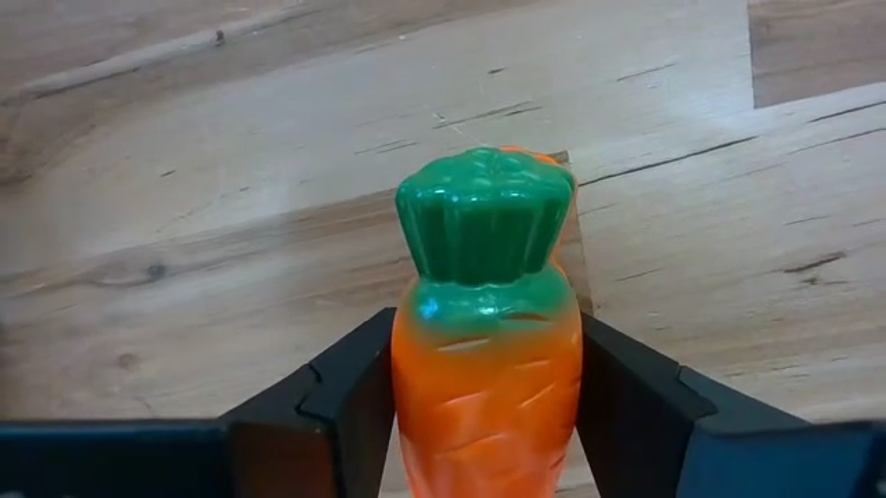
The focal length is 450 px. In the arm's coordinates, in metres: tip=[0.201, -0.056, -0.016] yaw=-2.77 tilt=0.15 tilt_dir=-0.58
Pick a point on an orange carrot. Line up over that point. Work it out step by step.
Orange carrot: pixel (485, 374)
Spot straight below the gripper: (487, 331)
Error right in the image ≈ 0.000 m
Error up in the image ≈ 0.005 m (measured parallel to the ground, though from here the point appears below the landing spot)
Image right, in the arm's axes = (cos(yaw), sin(yaw)) = (cos(-2.77), sin(-2.77)) = (-0.932, -0.363)
Image up, in the arm's axes = (-sin(yaw), cos(yaw)) = (0.363, -0.932)
Move = error right × image right + error up × image up = 0.000 × (-0.932, -0.363) + 0.005 × (0.363, -0.932) = (0.002, -0.005) m
New position = tip + move = (0.201, -0.056) + (0.002, -0.005) = (0.203, -0.061) m
Distance to move = √(0.002² + (-0.005)²) = 0.005 m
Lined up before moving (within 0.02 m)? 0.005 < 0.02, so yes
